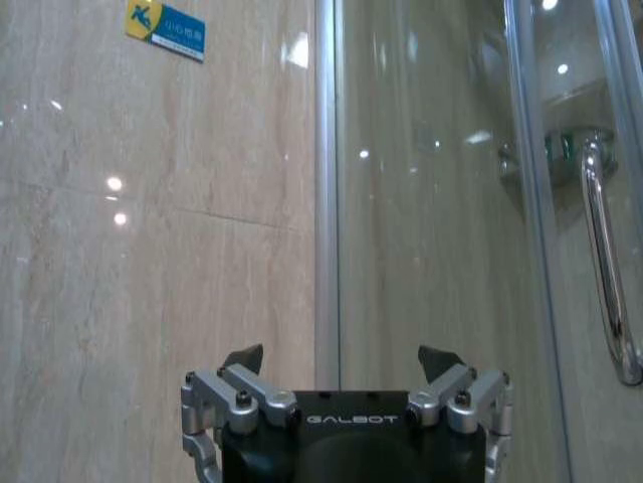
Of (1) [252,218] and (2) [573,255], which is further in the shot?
(1) [252,218]

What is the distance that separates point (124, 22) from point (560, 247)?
0.62 metres

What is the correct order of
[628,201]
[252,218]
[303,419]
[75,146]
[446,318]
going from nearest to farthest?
[303,419], [628,201], [446,318], [75,146], [252,218]

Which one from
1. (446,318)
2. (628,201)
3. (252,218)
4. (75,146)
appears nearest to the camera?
(628,201)

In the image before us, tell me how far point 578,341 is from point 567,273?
44 millimetres

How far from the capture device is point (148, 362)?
44.5 centimetres

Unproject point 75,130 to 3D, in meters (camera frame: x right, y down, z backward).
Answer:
(-0.343, -0.119, -0.446)

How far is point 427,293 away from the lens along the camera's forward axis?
1.352ft

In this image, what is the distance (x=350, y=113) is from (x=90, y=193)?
0.42 m

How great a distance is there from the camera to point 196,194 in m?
0.51

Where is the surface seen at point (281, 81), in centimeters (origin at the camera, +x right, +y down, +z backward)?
(-8.4, -23.9, -63.2)

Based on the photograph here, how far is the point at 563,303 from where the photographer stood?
285 millimetres

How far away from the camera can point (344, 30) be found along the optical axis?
2.184 feet

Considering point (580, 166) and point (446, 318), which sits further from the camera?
point (446, 318)

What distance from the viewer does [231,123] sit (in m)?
0.56

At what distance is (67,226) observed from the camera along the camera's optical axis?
1.392 ft

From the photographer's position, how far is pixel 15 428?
372 mm

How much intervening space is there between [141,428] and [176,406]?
0.05 meters

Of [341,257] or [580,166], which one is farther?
[341,257]

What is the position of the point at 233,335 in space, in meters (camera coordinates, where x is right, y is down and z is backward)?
(-0.143, 0.105, -0.509)

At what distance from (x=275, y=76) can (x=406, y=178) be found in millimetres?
316

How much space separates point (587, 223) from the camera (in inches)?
10.47

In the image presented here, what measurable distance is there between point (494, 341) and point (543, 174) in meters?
0.13
